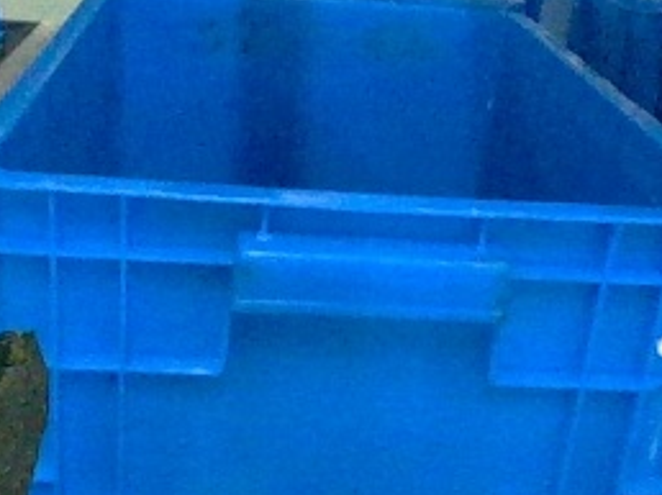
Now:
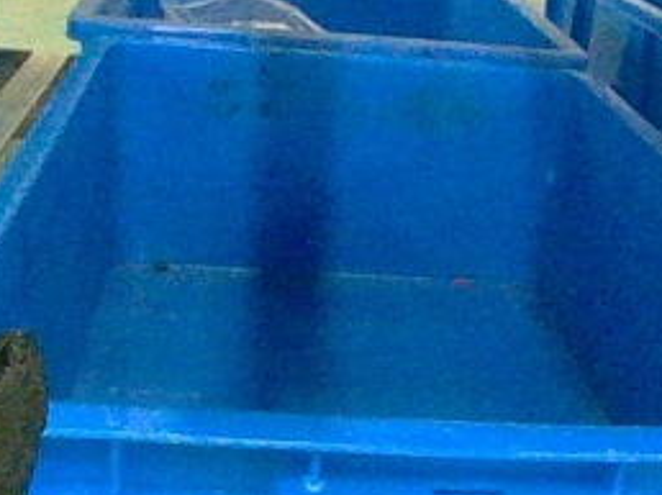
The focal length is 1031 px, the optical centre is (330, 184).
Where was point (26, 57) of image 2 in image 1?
[34, 27]
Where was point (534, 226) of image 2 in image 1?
[478, 148]
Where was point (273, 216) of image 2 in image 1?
[253, 140]
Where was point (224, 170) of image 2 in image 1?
[211, 99]
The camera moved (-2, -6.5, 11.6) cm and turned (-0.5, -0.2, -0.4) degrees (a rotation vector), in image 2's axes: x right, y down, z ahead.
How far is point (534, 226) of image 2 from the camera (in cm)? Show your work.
Same point in image 1: (478, 148)
Lens distortion: small
With the camera's turn undone = (478, 148) rotated by (0.5, 0.2, 0.4) degrees = (482, 140)
Shift in y = 140 - 226 = -86 px
Pixels from centre = 140 - 184 = -44 px
Depth = (focal length × move down - pixels from centre × move ahead) / shift = (1031 × (-6.5) - (-44) × 11.6) / (-86) = (-6701.5 - (-510.4)) / (-86) = -6191.1 / (-86) = 72.0 cm
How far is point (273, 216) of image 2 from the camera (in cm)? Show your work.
Same point in image 1: (253, 140)
Lens distortion: small
With the camera's turn undone = (253, 140) rotated by (0.5, 0.2, 0.4) degrees = (257, 130)
Shift in y = 130 - 216 = -86 px
Pixels from centre = 130 - 184 = -54 px
Depth = (focal length × move down - pixels from centre × move ahead) / shift = (1031 × (-6.5) - (-54) × 11.6) / (-86) = (-6701.5 - (-626.4)) / (-86) = -6075.1 / (-86) = 70.6 cm
